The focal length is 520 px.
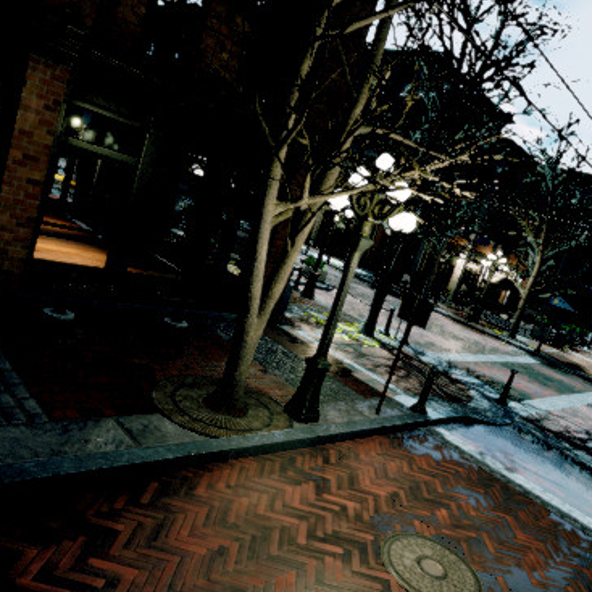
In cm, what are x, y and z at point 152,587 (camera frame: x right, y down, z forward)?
(-101, 211, 377)

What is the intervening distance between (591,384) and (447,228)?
10.5 meters

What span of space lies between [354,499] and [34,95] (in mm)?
6852

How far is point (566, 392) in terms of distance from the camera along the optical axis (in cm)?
1537

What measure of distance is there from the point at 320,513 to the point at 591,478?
6.02 m

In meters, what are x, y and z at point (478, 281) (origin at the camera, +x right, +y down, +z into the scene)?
(11.51, -0.83, 31.35)

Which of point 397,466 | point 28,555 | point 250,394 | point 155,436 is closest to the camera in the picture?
point 28,555

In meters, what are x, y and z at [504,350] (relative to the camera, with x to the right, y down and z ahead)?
(8.37, 2.25, 19.81)

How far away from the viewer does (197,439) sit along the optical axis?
575 cm

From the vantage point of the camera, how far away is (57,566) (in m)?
3.75

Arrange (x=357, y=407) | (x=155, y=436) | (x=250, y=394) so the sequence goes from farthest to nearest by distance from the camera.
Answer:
(x=357, y=407)
(x=250, y=394)
(x=155, y=436)

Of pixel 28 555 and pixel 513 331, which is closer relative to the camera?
pixel 28 555

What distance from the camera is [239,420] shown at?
21.3ft

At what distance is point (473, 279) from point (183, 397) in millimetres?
27898

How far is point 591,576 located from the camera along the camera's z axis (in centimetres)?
544

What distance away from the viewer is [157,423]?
5.85m

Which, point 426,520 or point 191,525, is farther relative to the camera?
point 426,520

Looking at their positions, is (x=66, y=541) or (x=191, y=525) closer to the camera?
(x=66, y=541)

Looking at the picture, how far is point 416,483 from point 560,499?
258cm

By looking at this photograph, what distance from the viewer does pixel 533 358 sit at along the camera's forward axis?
20.1 meters

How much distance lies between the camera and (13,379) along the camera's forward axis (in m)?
5.92

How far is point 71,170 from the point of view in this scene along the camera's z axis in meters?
20.2

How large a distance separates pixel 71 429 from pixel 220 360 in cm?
340
